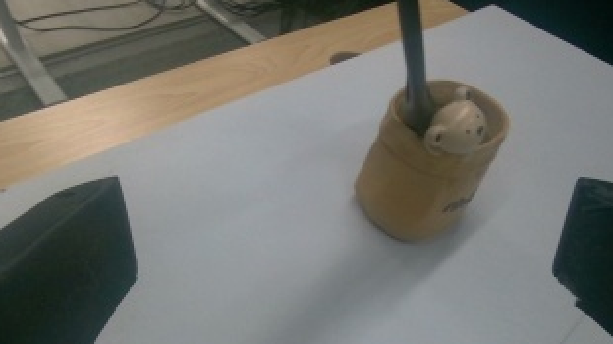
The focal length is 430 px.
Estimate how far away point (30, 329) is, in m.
0.061
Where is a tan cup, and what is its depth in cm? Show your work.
Pixel: (415, 185)
Opposite edges: (378, 134), (478, 184)
Size in pixels = √((478 - 378)² + (184 - 134)²) = 112 px
Real size ≈ 6.9 cm
Distance = focal length × real size / size in pixels = 430 × 6.9 / 112 = 26.5 cm
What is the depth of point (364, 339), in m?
0.241
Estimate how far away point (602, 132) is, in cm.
40.5
